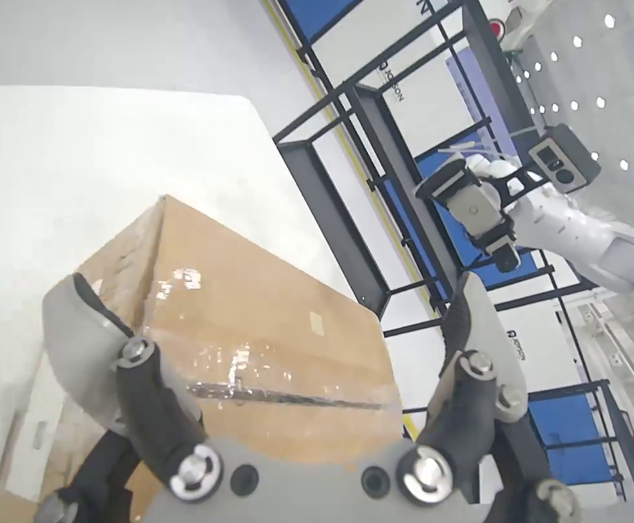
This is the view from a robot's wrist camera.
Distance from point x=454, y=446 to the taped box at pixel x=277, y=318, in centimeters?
19.0 cm.
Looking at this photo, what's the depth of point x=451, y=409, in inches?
2.8 in.
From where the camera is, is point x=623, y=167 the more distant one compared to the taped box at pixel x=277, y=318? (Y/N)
Y.
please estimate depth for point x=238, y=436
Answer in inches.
6.8 in.
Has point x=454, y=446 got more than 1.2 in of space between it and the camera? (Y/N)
Y.
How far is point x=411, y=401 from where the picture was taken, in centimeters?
206.2 cm.
